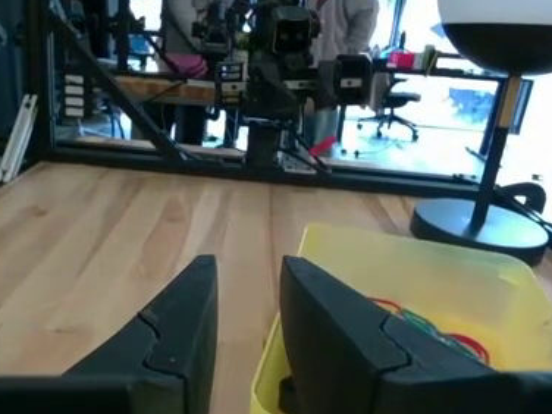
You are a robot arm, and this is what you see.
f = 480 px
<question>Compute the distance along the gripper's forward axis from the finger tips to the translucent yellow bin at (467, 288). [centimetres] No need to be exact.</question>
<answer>27 cm</answer>
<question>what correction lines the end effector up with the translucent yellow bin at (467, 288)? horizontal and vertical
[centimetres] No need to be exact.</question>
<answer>Right by 22 cm and down by 17 cm</answer>
